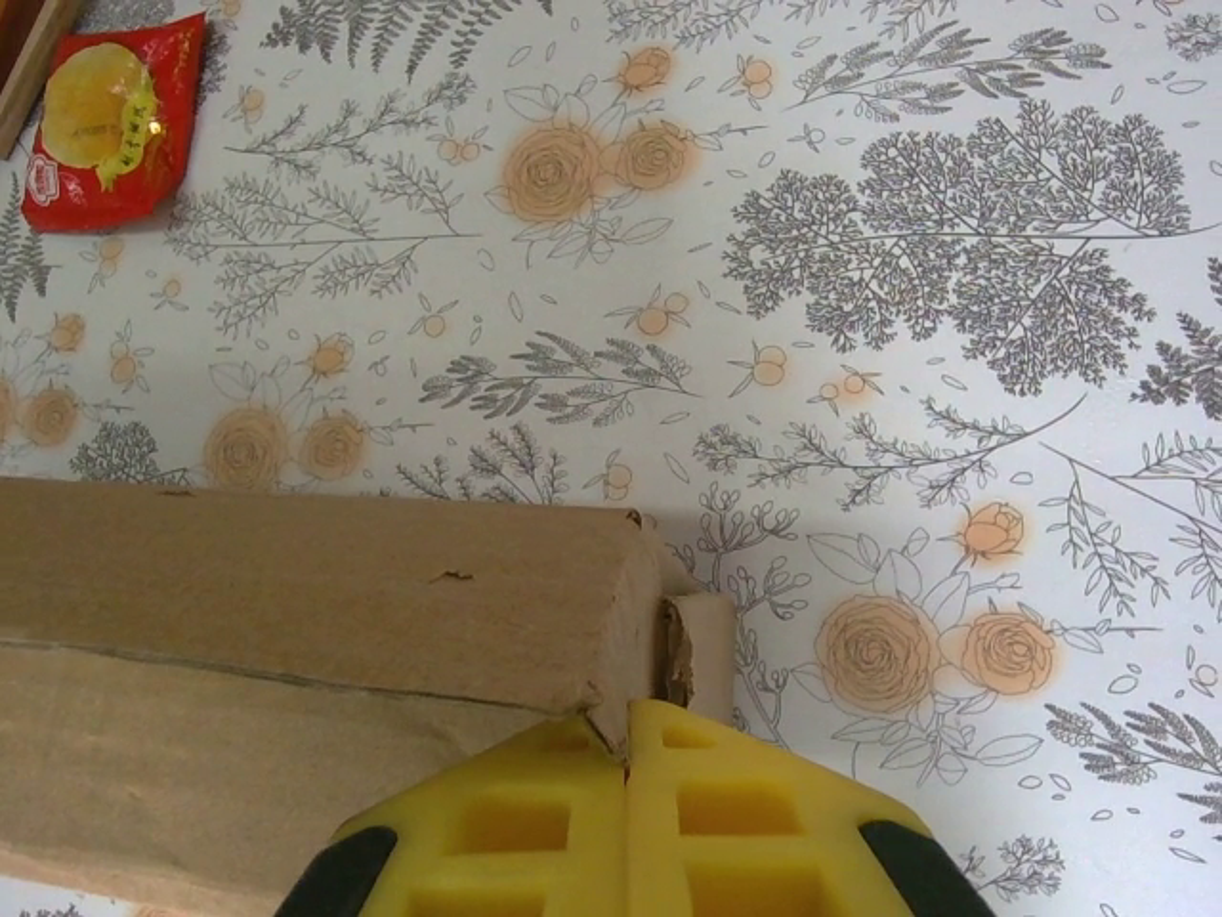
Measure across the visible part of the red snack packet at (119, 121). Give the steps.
Real span ≈ 7.0 cm
Endpoints: (45, 113), (191, 130)
Apparent span = sqrt((191 - 45)^2 + (130 - 113)^2) = 147 px
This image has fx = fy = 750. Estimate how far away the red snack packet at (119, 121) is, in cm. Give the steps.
Distance = focal length * real span / apparent span = 750 * 7.0 / 147 = 35.7 cm
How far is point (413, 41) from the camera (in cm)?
32.6
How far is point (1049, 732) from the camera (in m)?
0.235
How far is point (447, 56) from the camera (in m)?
0.321
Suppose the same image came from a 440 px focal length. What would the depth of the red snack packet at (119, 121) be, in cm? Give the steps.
Distance = focal length * real span / apparent span = 440 * 7.0 / 147 = 21.0 cm
